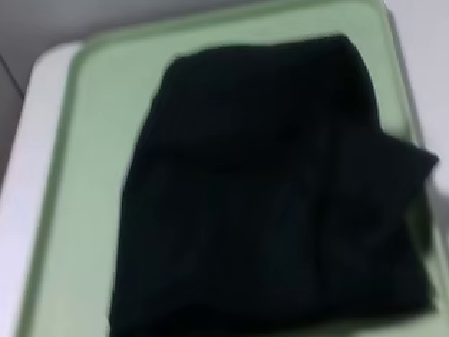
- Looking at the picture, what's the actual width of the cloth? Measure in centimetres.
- Something like 18.4 centimeters.
